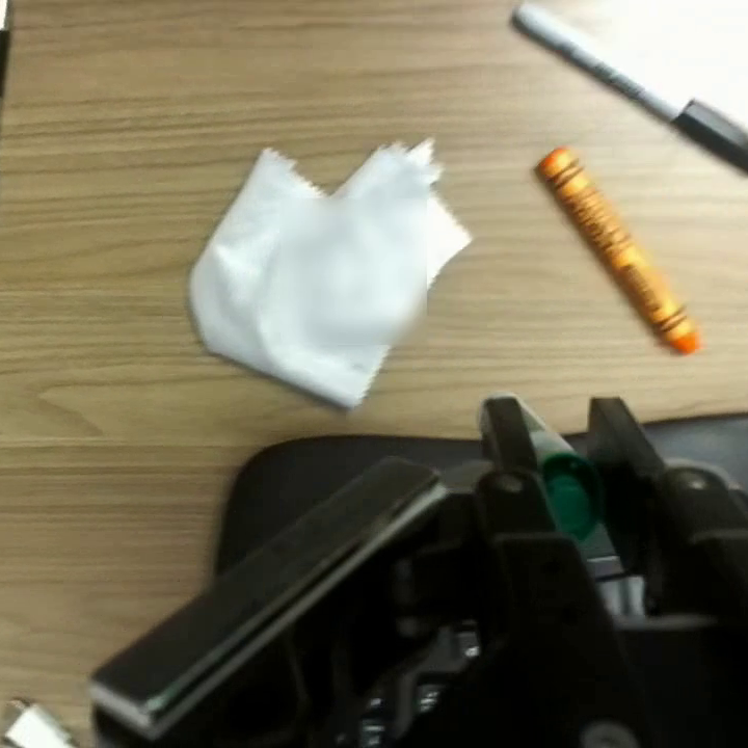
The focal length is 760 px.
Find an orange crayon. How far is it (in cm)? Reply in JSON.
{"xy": [560, 169], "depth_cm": 36.6}
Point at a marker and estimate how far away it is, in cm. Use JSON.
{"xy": [708, 128], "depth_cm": 35.9}
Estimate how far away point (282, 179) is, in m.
0.375
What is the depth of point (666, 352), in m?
0.390
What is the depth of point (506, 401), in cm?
17.0
